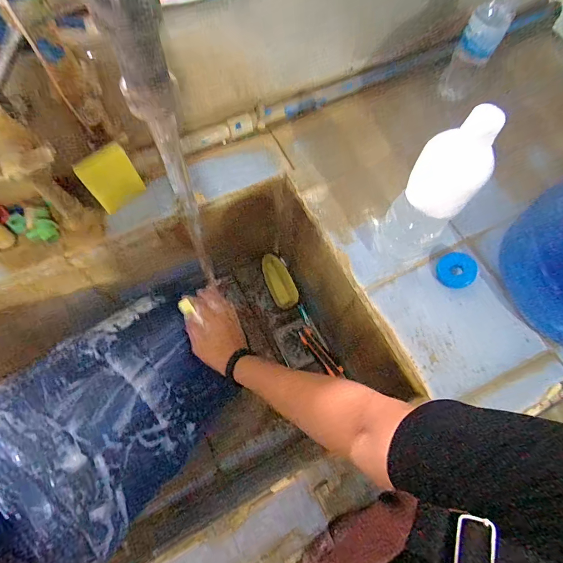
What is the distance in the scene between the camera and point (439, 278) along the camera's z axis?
0.553 metres

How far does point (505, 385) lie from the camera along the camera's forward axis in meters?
0.486

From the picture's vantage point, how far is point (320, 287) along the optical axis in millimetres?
711

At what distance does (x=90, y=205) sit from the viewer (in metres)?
0.543

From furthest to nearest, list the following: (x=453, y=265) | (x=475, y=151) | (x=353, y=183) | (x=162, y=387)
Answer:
(x=353, y=183) > (x=453, y=265) > (x=162, y=387) > (x=475, y=151)

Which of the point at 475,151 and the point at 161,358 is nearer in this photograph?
the point at 475,151

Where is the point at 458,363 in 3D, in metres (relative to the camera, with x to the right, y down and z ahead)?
(0.255, 0.118, 0.501)

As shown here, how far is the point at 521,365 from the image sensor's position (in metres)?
0.503

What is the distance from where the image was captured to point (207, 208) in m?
0.601

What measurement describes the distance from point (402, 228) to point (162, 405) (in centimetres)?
39.6

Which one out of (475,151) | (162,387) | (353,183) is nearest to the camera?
(475,151)

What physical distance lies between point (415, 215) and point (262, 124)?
13.57 inches

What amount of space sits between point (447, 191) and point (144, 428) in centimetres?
45.6

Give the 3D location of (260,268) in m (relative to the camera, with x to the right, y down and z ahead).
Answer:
(-0.049, -0.031, 0.817)

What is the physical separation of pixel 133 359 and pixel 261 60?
0.498 metres

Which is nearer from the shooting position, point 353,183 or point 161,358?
point 161,358

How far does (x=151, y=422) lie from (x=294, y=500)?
0.662 feet

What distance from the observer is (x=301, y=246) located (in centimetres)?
70.6

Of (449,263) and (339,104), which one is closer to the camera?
(449,263)

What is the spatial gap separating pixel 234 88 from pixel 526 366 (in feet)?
2.050

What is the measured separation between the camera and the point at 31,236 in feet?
1.708

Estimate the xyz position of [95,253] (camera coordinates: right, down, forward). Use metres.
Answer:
(-0.297, -0.045, 0.552)

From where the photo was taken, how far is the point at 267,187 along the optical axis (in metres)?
0.623
